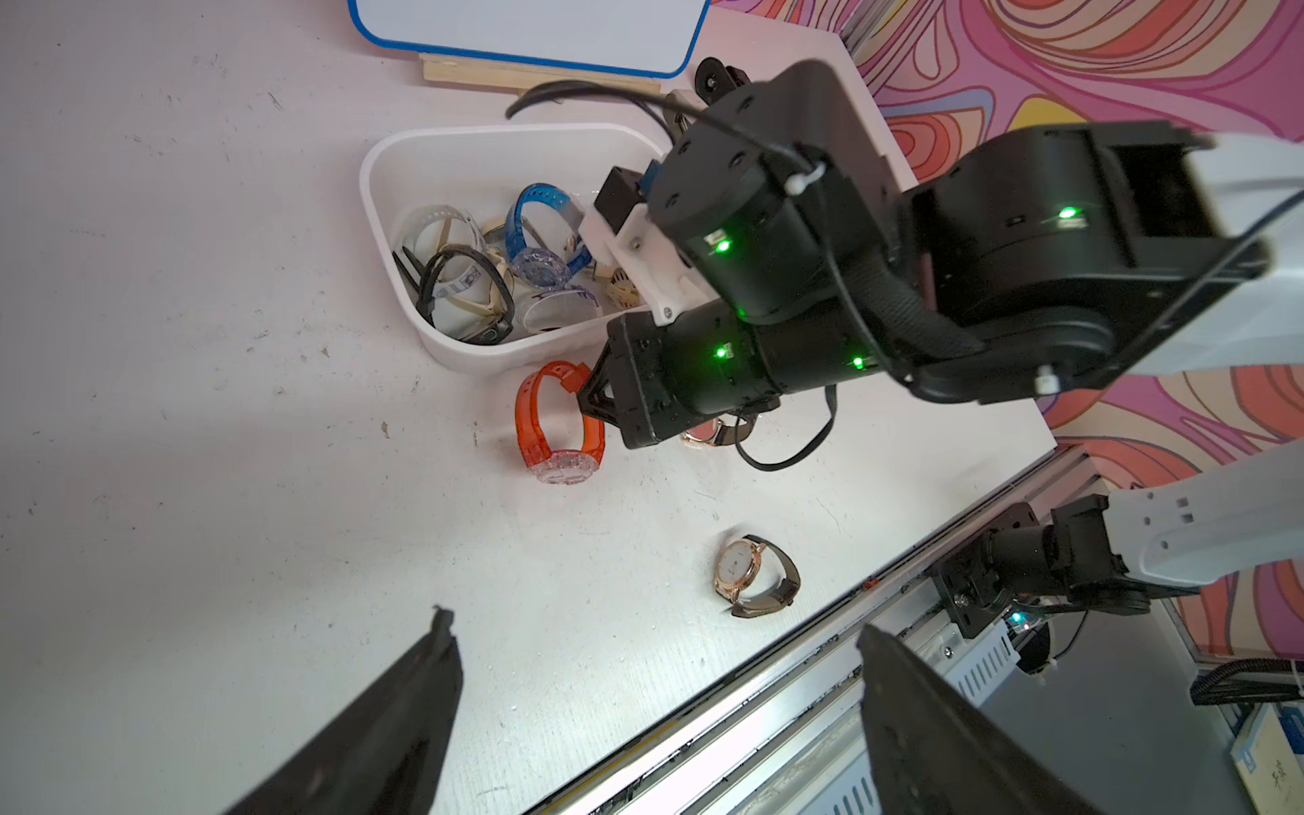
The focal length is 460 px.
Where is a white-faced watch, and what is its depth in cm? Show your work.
Location: (740, 555)
Edge pixels: (731, 543), (778, 610)
Size in the image = √((778 - 731)² + (610 - 543)²) = 82 px
Physical size ≈ 6.1 cm
Depth = focal length · physical size / size in the image = 460 · 6.1 / 82 = 34.2 cm
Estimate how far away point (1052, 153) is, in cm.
15.0
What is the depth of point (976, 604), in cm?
44.9
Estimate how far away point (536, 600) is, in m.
0.306
